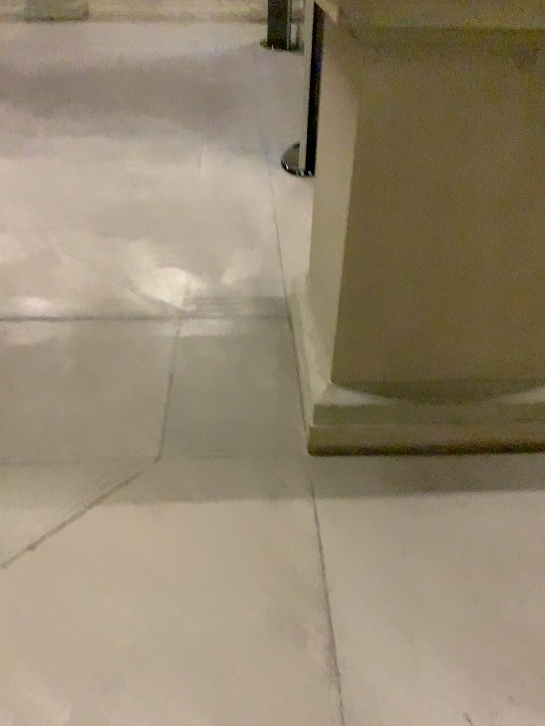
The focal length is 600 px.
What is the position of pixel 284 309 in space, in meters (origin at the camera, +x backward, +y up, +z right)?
(-2.73, 0.21, 0.06)

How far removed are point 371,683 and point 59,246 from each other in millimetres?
2604

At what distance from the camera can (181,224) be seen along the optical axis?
3441 millimetres

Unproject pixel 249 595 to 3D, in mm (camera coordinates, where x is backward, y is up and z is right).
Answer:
(-1553, -620, -56)

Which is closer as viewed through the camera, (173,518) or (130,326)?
(173,518)

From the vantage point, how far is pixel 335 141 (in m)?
1.77

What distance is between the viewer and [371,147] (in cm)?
145

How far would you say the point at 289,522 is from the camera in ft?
5.73

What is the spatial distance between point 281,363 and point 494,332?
0.86 meters

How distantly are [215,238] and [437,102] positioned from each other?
2016 mm

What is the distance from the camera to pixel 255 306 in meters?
2.73

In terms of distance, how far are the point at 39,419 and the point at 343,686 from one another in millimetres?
1294

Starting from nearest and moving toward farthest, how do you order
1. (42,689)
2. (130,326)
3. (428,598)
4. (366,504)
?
(42,689) → (428,598) → (366,504) → (130,326)

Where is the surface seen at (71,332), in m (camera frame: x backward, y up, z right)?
(-2.51, 0.10, -0.83)

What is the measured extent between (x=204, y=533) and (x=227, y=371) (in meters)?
0.75

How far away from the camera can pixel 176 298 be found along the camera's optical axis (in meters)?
2.76

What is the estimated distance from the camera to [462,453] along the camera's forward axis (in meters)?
1.98

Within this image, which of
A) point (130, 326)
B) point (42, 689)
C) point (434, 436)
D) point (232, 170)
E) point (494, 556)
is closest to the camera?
point (42, 689)

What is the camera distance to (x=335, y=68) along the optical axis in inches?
64.6

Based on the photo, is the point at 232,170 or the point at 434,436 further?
the point at 232,170

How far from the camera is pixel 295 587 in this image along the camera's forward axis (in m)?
1.58

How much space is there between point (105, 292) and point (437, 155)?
1.78 m

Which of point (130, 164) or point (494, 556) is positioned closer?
point (494, 556)
